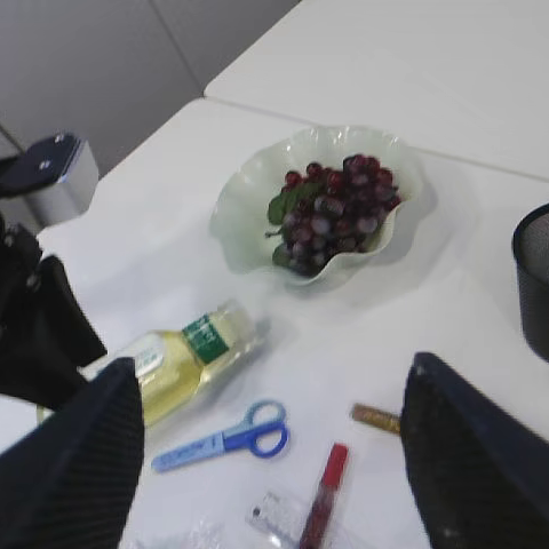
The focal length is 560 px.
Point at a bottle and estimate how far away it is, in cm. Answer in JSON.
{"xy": [176, 363], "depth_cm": 51.3}
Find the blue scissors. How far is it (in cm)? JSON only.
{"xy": [240, 437], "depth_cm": 47.4}
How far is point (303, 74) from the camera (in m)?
0.864
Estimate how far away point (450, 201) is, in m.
0.578
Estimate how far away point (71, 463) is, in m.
0.081
